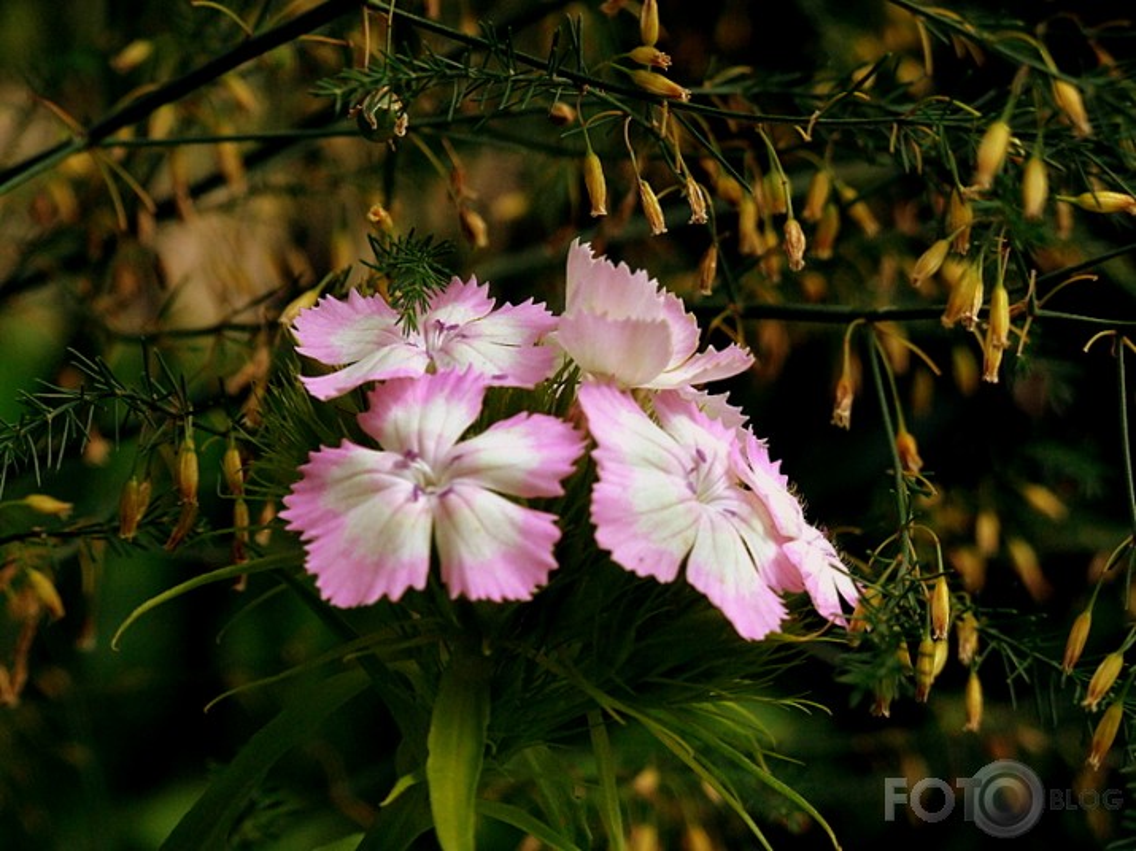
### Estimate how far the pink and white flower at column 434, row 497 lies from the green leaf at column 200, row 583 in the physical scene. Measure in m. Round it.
That's roughly 0.03 m.

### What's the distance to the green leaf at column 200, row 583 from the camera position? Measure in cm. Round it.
The green leaf at column 200, row 583 sits about 21 cm away.

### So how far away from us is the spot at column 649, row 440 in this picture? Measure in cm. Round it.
I'd estimate 20 cm.

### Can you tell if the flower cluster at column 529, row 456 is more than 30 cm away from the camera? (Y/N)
N

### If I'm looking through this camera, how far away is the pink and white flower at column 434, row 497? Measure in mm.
Looks like 194 mm.

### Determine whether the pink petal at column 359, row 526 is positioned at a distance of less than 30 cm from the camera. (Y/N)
Y

